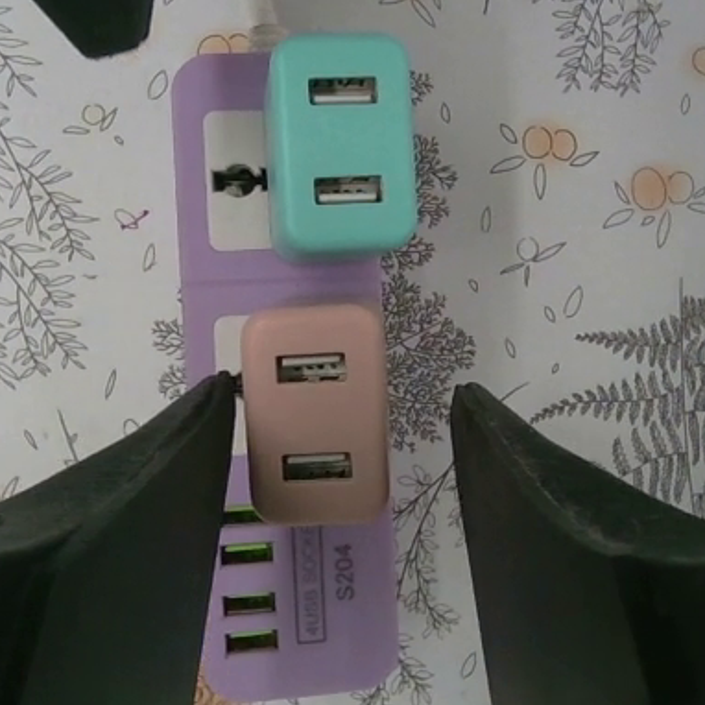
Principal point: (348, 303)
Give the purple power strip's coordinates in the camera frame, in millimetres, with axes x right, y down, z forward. [-32, -46, 174]
